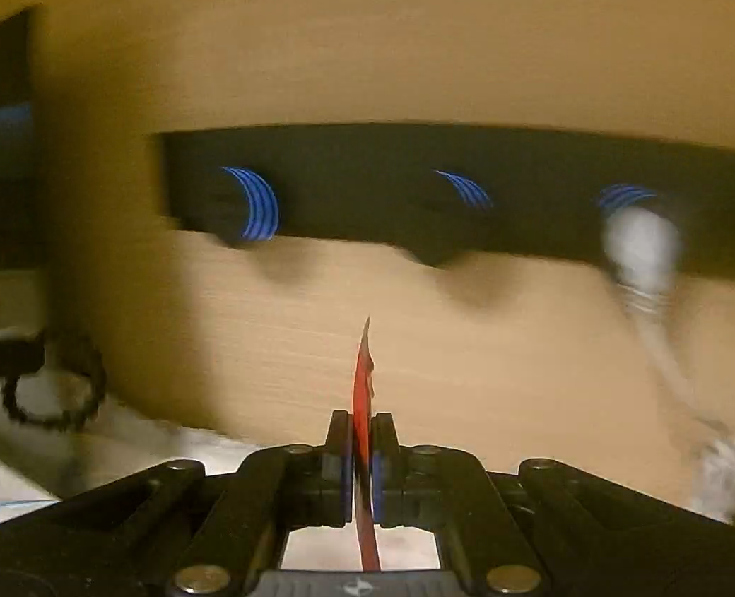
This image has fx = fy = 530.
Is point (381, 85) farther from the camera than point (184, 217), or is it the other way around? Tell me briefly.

Point (184, 217) is further away.

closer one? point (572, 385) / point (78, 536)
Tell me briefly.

Point (78, 536) is closer.

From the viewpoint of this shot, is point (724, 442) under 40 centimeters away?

Yep

